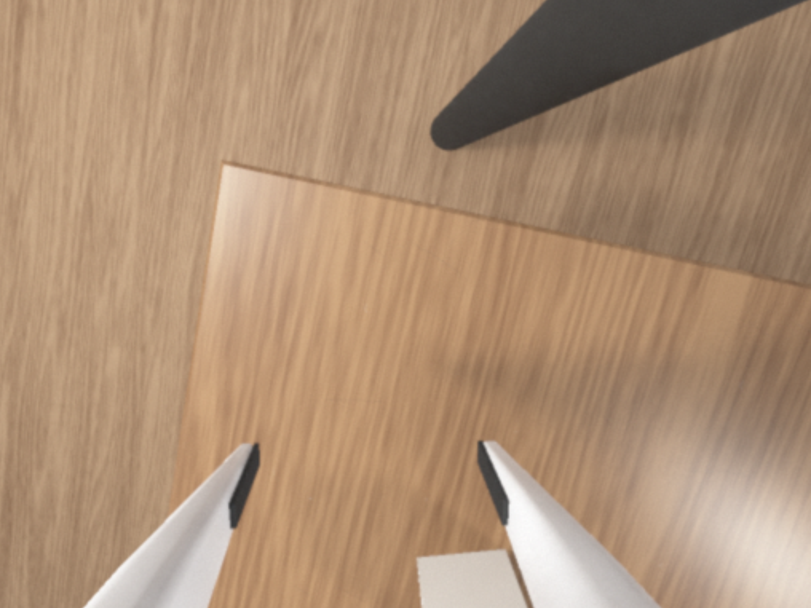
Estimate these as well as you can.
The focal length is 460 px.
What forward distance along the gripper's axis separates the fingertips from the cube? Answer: 2.4 in
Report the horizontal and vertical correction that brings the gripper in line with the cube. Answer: right 2.0 in; down 4.6 in
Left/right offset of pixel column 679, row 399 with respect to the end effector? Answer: right 6.2 in
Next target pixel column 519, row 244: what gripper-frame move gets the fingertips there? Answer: right 2.9 in; up 2.0 in; forward 3.6 in
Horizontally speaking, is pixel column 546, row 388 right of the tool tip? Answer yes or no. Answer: yes
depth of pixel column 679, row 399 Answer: 9.2 in
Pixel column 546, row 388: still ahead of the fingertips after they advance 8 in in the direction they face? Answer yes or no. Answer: no
